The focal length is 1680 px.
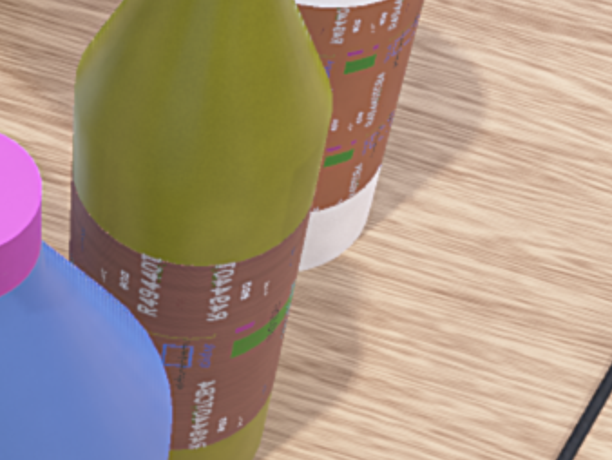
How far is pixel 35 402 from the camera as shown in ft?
1.087

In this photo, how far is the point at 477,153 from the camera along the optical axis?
2.446ft

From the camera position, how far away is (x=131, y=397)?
1.171 feet

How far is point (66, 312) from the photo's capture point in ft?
1.100

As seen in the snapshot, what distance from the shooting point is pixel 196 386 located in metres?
0.558
